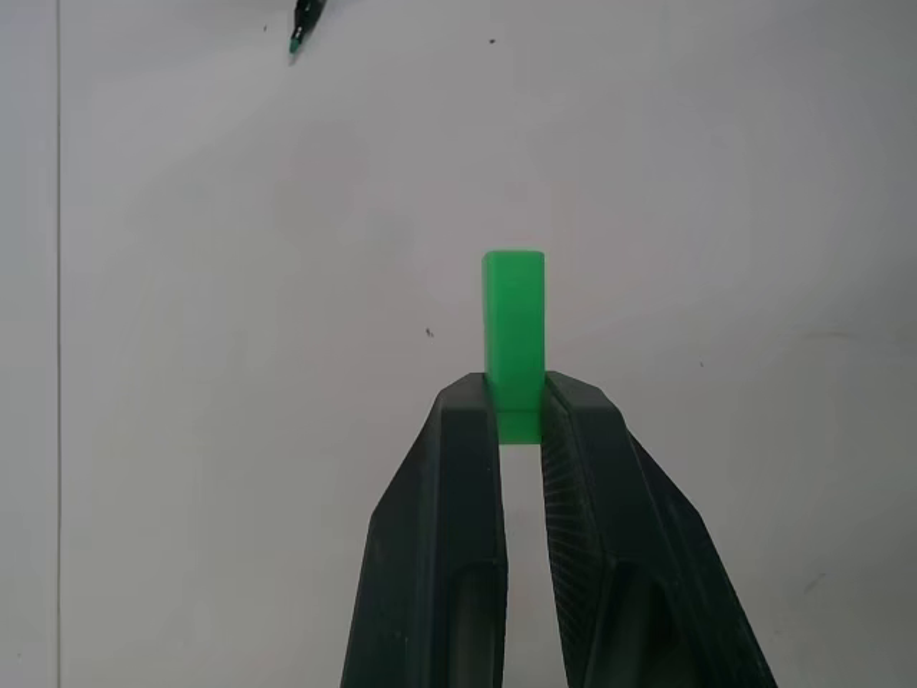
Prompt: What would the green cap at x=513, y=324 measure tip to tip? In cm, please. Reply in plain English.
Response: The real-world length of the green cap at x=513, y=324 comes to approximately 3.2 cm.

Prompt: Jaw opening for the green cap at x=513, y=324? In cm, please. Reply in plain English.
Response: In reality, the green cap at x=513, y=324 is 1.0 cm wide.

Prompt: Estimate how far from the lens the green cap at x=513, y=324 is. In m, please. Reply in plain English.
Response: Looking through the camera, the green cap at x=513, y=324 is about 0.094 m away.

